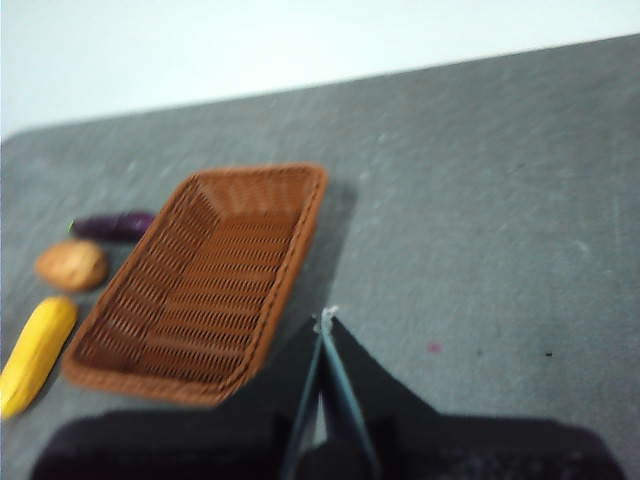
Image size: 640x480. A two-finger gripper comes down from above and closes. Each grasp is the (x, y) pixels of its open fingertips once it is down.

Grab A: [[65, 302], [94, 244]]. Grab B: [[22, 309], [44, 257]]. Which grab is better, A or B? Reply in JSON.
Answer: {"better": "A", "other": "misses"}

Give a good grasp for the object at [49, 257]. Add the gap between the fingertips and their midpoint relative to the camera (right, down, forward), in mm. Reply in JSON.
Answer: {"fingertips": [[48, 296], [109, 246]], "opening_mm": 86, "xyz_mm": [-293, 38, 535]}

